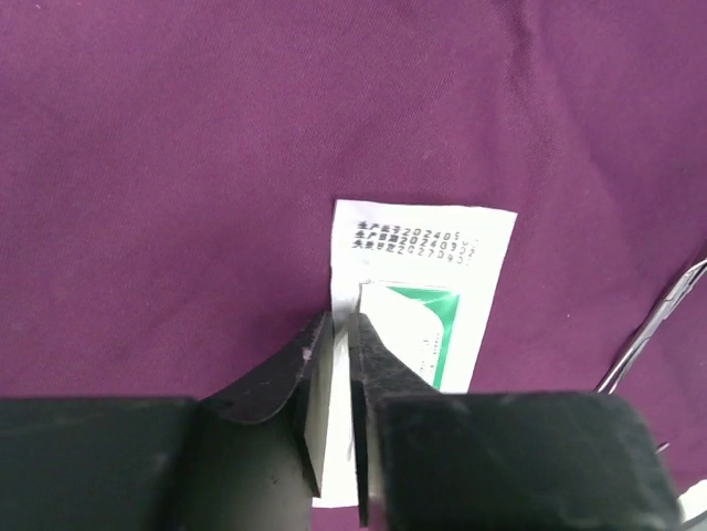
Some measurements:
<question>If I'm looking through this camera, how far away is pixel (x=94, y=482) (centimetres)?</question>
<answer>Close to 3 centimetres.</answer>
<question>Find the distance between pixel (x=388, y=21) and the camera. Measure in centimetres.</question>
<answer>Depth: 12 centimetres.</answer>
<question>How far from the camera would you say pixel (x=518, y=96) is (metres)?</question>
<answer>Depth: 0.14 metres.</answer>
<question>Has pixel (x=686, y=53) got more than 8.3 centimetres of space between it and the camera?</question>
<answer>yep</answer>
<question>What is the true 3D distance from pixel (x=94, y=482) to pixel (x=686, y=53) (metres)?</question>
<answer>That's roughly 0.21 metres.</answer>
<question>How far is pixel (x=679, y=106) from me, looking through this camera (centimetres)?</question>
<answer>Depth: 16 centimetres.</answer>
